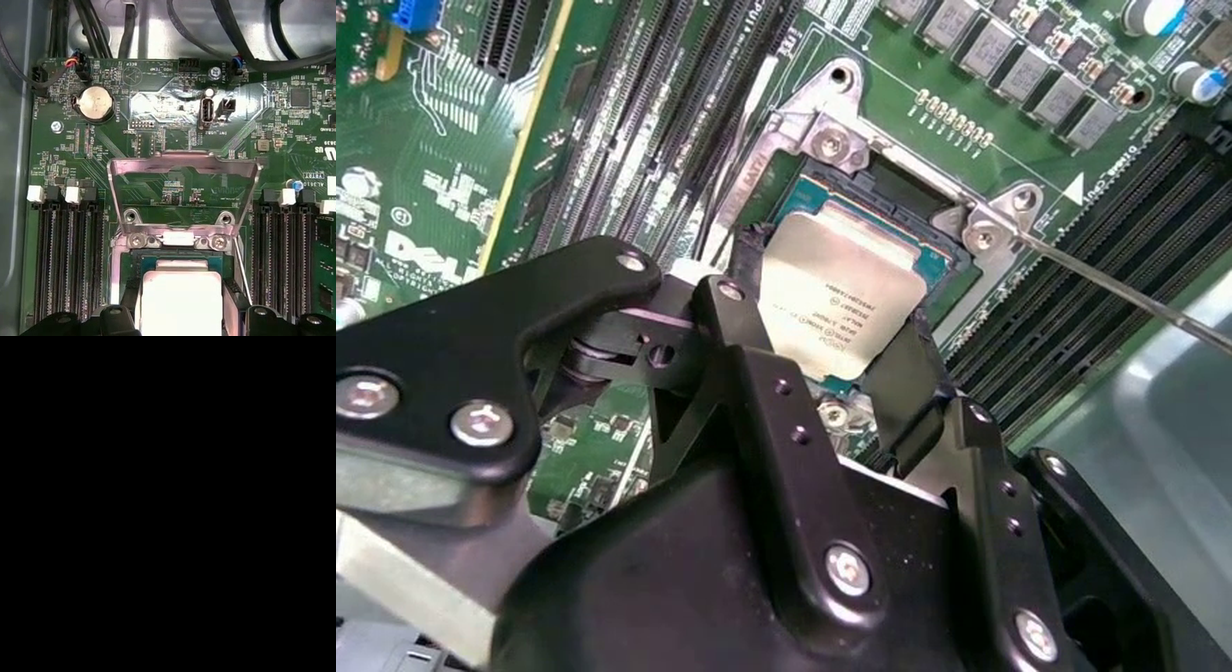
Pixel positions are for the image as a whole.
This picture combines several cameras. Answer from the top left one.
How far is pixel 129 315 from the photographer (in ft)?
0.324

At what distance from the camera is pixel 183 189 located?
164 mm

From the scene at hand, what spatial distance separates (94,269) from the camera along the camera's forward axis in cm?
15.8

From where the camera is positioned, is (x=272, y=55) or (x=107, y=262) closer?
(x=107, y=262)

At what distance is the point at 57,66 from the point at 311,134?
0.161 m

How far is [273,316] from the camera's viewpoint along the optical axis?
99 millimetres

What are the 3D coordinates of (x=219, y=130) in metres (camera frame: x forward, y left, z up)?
(0.167, -0.031, 0.022)

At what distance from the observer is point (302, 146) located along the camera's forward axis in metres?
0.166

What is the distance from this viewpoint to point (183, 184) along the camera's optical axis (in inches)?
6.45

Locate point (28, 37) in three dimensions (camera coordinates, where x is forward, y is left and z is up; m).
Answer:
(0.166, 0.084, 0.079)

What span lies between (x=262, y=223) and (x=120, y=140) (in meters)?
0.097

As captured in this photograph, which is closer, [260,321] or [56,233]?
[260,321]

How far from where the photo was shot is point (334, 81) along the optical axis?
169mm

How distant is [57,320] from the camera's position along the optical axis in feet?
0.315

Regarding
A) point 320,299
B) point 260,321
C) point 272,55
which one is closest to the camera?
point 260,321

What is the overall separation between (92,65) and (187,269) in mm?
133

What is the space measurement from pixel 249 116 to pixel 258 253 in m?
0.080
